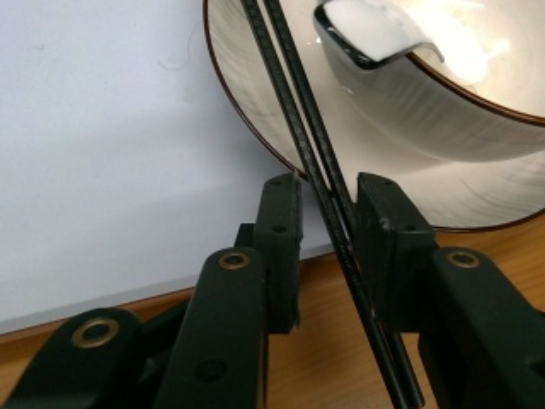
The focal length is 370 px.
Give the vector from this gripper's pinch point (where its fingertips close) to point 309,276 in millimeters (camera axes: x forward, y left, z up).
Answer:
(24, 6, -24)

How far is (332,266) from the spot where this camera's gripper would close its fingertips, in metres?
0.03

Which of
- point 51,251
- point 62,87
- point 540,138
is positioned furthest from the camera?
point 62,87

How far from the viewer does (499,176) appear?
152 mm

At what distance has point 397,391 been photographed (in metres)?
0.09

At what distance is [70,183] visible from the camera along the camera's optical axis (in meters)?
0.14

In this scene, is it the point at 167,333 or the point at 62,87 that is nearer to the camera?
the point at 167,333

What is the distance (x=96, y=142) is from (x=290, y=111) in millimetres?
83

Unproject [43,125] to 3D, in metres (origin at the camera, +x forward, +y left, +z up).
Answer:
(0.147, 0.087, 0.030)

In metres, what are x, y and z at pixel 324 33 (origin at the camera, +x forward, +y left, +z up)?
(0.070, -0.010, 0.033)

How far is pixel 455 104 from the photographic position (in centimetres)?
9.4

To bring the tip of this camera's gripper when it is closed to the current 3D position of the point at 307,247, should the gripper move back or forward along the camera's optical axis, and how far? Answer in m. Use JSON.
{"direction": "forward", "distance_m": 0.035}

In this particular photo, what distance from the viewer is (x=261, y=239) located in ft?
0.25

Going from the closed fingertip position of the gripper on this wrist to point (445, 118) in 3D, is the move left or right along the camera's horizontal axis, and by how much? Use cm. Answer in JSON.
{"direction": "right", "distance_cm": 3.0}

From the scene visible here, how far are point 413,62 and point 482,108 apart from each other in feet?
0.07

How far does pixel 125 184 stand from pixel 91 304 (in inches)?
1.73

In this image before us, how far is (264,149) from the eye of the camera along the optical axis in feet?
0.52

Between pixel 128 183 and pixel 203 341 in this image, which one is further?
pixel 128 183

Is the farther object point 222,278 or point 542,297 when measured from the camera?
point 542,297

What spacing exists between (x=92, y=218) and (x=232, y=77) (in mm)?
72

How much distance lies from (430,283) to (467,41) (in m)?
0.14

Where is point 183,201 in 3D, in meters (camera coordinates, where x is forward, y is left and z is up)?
(0.145, 0.034, 0.001)

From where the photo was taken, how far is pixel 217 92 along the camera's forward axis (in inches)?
6.48

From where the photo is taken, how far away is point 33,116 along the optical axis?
0.485 feet

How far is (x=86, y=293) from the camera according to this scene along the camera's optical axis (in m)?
0.13

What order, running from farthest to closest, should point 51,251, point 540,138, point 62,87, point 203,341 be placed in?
point 62,87
point 51,251
point 540,138
point 203,341
